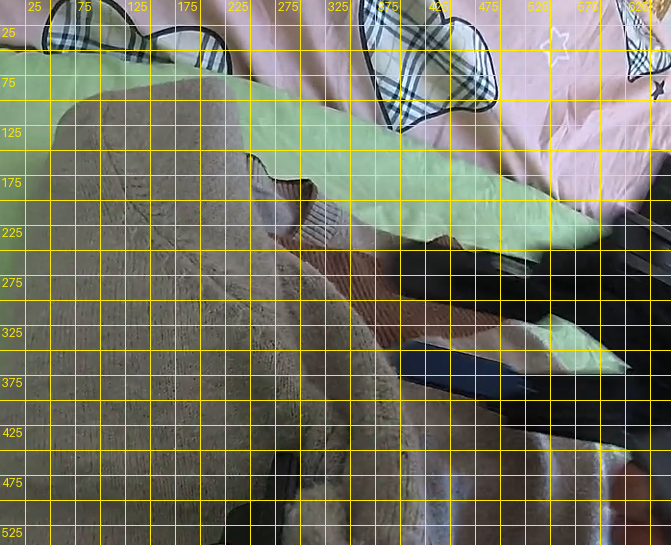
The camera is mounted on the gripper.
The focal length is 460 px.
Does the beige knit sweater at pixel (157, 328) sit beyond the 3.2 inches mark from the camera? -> Yes.
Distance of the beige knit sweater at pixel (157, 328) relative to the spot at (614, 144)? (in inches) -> Around 29.1 inches.
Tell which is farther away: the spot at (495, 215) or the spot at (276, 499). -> The spot at (495, 215) lies farther out.
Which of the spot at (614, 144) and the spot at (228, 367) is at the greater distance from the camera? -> The spot at (614, 144) is further.
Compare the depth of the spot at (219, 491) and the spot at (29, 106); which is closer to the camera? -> The spot at (219, 491) sits closer.
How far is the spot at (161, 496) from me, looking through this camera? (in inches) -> Close to 4.2 inches.
